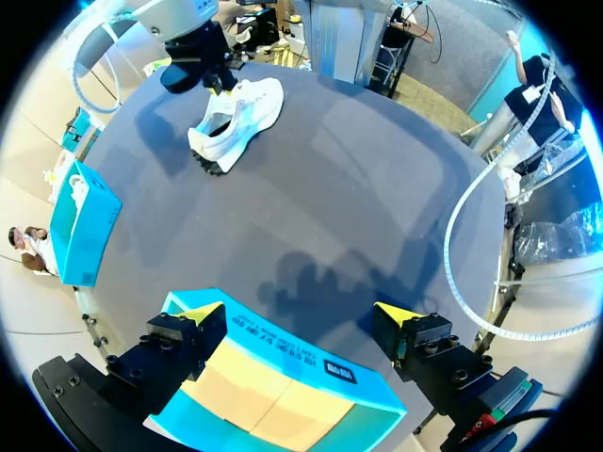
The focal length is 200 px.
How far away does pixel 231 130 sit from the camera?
0.34m

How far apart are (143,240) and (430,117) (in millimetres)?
2146

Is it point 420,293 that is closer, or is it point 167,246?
point 420,293

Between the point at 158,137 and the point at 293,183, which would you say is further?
the point at 158,137

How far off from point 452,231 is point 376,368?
0.34 meters

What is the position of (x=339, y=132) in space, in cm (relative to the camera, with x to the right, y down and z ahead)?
(9.2, -22.8, 41.5)

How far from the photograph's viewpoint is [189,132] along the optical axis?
301mm

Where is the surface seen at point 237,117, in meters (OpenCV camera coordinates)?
(-0.121, -0.222, 0.330)

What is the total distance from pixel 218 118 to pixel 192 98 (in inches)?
11.43

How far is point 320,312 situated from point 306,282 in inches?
2.39

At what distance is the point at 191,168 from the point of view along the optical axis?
1.359 ft

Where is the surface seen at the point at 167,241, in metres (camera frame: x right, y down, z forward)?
(-0.297, 0.024, 0.375)

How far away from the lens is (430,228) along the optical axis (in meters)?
0.36

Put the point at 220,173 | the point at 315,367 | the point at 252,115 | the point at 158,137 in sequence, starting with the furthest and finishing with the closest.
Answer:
1. the point at 158,137
2. the point at 220,173
3. the point at 252,115
4. the point at 315,367

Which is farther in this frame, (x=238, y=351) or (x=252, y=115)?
(x=252, y=115)

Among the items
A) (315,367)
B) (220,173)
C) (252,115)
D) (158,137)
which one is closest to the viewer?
(315,367)

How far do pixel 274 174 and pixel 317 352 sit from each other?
0.35 meters

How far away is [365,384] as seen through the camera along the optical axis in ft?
0.72

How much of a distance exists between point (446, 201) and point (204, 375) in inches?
25.87

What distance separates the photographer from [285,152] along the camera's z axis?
0.41m

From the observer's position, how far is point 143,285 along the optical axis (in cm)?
35.4

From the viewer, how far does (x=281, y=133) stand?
0.42 m

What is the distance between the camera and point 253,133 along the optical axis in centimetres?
40.8
